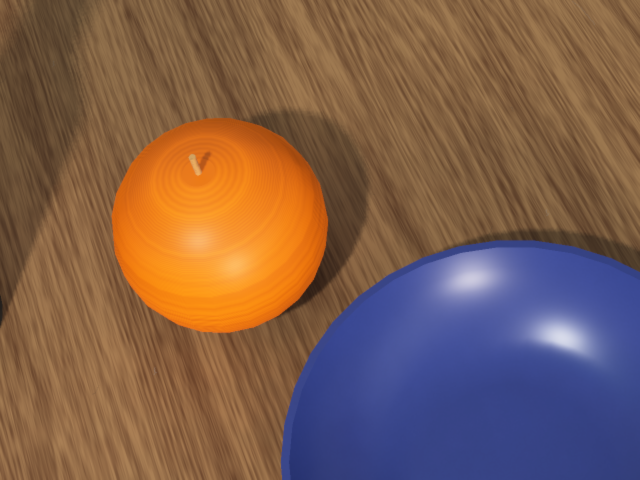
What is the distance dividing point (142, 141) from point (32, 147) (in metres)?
0.052

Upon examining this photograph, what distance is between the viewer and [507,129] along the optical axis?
1.634 feet

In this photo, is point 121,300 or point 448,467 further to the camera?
point 121,300

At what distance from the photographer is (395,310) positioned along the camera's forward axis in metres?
0.437

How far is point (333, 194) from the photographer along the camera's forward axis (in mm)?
494

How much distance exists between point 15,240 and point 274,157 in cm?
14.6

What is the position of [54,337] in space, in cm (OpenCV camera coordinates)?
(-11.1, 4.1, 47.8)

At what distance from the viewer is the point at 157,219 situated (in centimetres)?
41.3

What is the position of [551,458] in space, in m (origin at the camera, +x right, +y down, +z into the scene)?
(0.085, 0.081, 0.421)

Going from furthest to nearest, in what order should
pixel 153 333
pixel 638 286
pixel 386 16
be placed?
pixel 386 16, pixel 153 333, pixel 638 286

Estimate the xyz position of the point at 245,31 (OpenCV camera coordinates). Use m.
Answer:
(-0.036, -0.100, 0.545)

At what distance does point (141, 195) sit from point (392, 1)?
0.609ft

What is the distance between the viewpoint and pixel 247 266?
41.1 cm

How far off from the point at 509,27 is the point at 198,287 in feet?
0.679

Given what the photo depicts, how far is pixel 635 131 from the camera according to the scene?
489 millimetres

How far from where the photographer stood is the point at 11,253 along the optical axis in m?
0.501

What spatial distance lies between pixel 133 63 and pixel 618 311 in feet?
0.844

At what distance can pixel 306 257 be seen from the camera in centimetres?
42.7

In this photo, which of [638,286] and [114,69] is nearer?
[638,286]

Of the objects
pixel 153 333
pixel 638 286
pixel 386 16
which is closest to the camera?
pixel 638 286

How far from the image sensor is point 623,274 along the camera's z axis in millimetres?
423

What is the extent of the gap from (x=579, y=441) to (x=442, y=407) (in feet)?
0.171

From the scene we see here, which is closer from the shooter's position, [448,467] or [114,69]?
[448,467]
